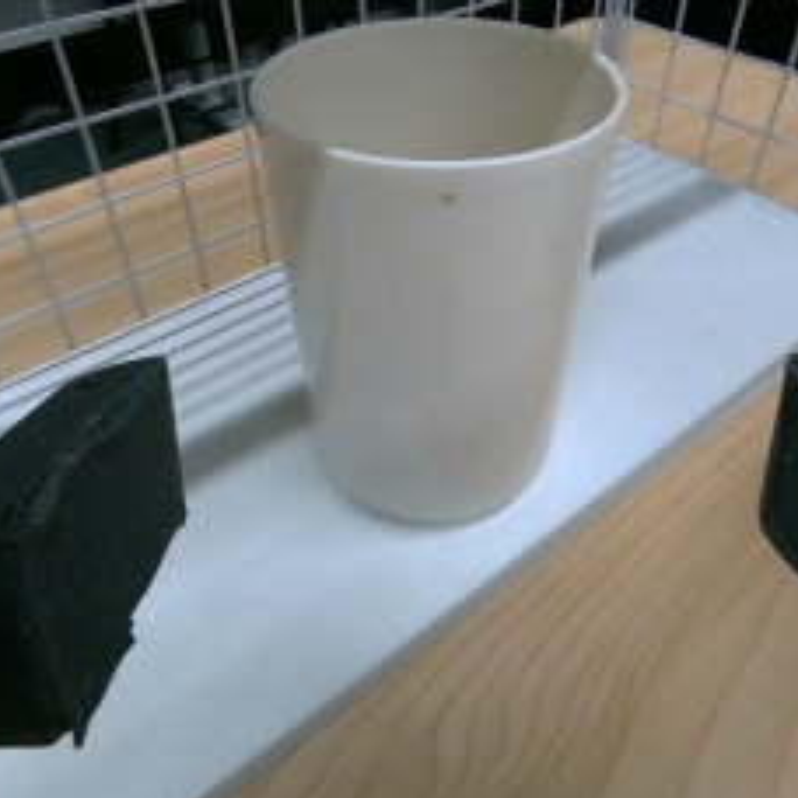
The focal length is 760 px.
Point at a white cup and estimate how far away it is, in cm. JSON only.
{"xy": [435, 120], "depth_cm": 19.1}
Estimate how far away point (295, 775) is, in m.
0.17
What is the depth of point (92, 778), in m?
0.16
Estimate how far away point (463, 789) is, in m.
0.17
